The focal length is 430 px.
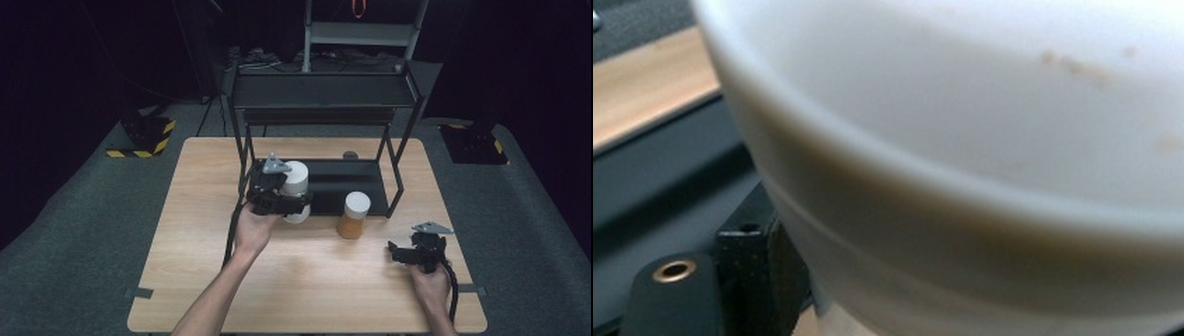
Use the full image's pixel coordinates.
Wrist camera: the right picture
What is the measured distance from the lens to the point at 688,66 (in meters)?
0.41

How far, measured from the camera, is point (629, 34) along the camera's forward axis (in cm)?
140.6

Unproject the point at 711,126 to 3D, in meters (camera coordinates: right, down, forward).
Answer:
(-0.150, -0.035, 0.365)

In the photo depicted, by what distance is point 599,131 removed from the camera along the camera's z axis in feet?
1.16

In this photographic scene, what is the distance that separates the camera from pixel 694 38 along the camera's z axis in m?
0.43

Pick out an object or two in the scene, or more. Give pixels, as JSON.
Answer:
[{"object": "wide white lid", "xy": [1017, 122]}]

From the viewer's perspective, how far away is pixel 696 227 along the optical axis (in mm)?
312

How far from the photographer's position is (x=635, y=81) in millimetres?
387

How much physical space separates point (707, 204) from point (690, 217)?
0.048ft

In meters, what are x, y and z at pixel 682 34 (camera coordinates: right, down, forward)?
(-0.208, -0.135, 0.431)

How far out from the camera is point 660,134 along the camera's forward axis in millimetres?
356

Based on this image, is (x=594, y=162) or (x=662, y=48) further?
(x=662, y=48)

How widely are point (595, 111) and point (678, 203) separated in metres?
0.13

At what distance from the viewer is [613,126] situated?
357 millimetres

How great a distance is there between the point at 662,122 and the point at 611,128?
0.04 meters

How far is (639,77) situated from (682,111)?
0.06m
